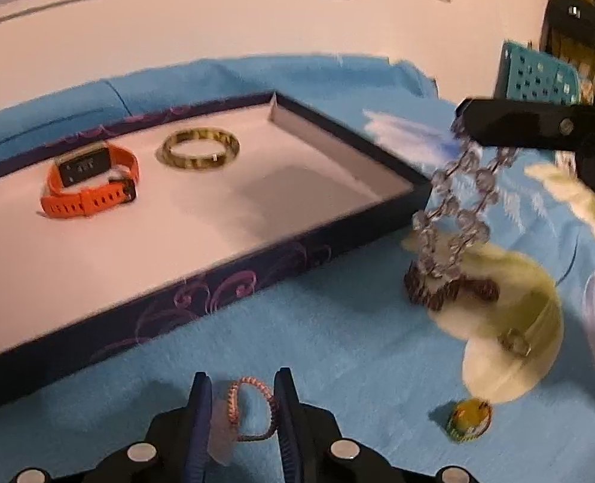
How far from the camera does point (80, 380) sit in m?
0.126

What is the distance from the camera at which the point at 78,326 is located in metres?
0.115

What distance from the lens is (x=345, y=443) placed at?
0.077 m

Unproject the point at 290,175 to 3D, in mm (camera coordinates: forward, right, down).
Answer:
(270, -5, -49)

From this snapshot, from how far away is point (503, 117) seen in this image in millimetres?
113

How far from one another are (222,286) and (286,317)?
0.035m

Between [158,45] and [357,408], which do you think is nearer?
[357,408]

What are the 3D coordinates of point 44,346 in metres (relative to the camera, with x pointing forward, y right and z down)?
(0.109, -0.093, 0.037)

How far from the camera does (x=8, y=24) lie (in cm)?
21.4

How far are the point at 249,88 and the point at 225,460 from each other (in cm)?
39.0

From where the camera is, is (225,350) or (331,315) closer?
(225,350)

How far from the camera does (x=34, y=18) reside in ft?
0.752

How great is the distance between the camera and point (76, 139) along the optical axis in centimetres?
23.7

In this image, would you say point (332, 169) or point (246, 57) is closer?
point (332, 169)

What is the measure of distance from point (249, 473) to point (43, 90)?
1.203 feet

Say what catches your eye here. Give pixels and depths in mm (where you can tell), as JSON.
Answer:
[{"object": "orange watch", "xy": [91, 186]}, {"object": "gold bangle", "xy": [201, 147]}, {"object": "pink braided ring", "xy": [249, 408]}, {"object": "dark tray", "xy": [176, 309], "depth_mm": 147}, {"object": "clear bead bracelet", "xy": [455, 204]}]

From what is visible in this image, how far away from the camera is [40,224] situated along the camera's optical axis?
0.194 m

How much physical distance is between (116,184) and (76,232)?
1.54 inches
